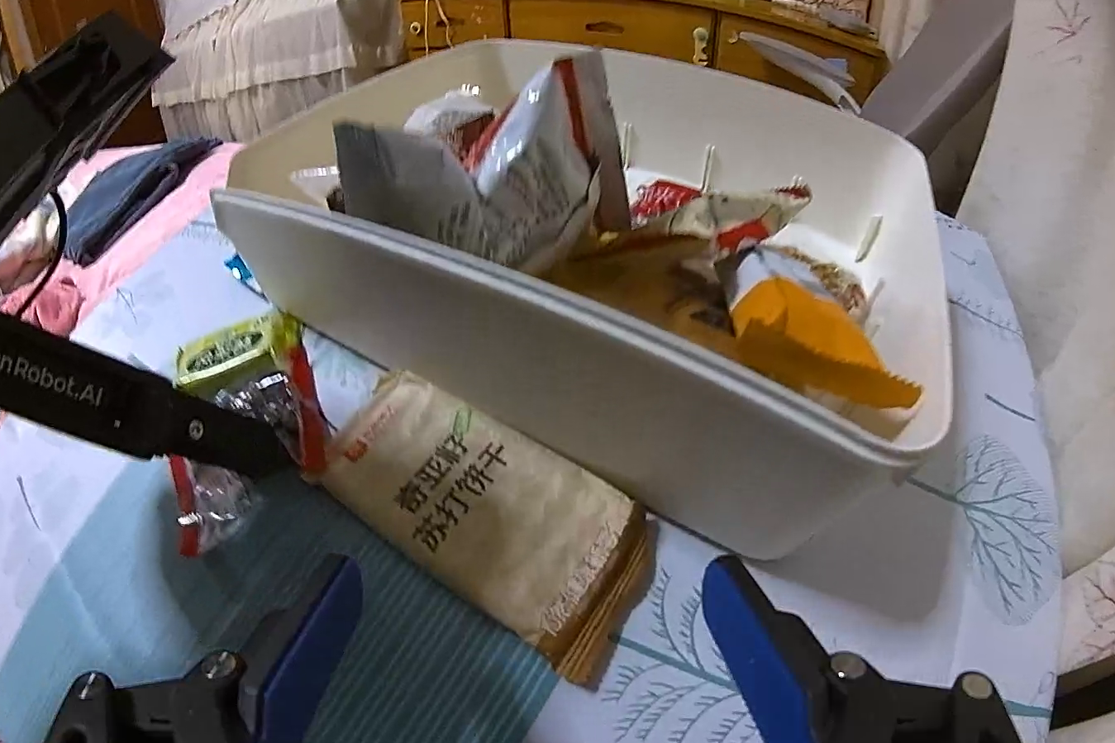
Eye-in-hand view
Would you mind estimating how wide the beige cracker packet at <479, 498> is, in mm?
58 millimeters
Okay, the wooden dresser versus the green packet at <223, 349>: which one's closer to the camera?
the green packet
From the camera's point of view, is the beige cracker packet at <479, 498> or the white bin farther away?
the beige cracker packet
